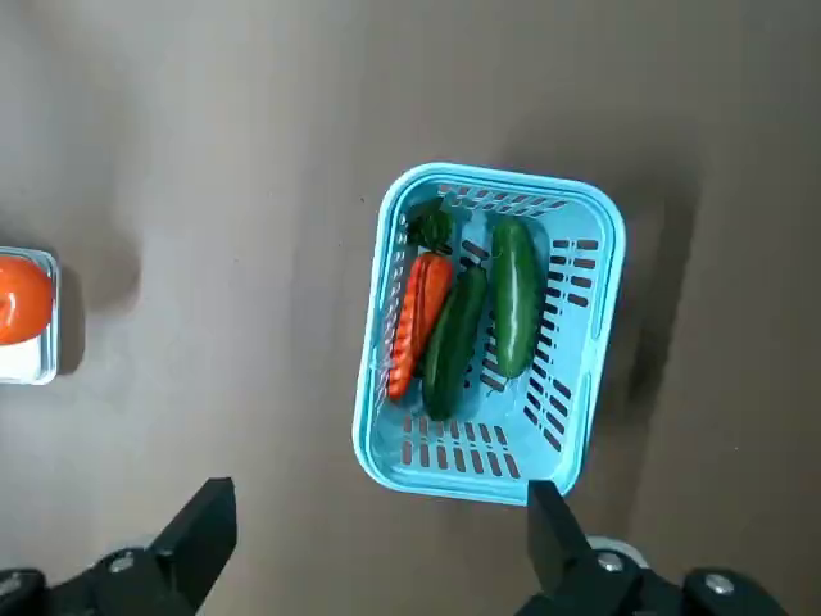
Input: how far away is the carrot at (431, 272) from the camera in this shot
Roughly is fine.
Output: 0.51 meters
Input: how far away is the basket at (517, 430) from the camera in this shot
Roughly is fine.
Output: 0.53 meters
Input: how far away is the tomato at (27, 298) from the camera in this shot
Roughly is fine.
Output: 0.47 meters
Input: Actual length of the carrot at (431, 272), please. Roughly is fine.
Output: 0.17 meters
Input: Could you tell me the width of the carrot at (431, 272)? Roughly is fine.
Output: 0.04 meters
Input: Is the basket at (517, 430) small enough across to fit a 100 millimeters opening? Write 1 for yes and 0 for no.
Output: 0
